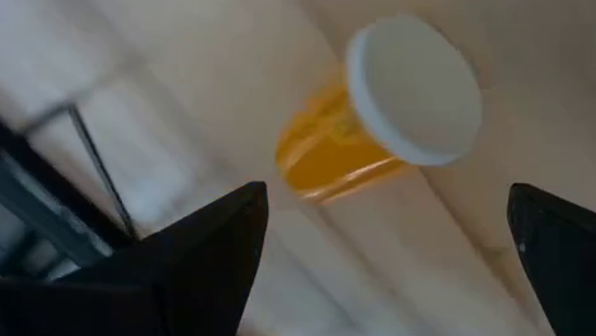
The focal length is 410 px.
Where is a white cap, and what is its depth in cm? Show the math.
Position in the image: (413, 91)
Opposite edges: (376, 21), (450, 159)
Span in the image = √((450 − 376)² + (159 − 21)²) = 157 px
True span ≈ 4.2 cm
Distance = focal length × true span / span in the image = 410 × 4.2 / 157 = 11.0 cm
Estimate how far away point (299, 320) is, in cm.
36.2
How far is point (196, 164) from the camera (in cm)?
26.3
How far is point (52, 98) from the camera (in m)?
0.298
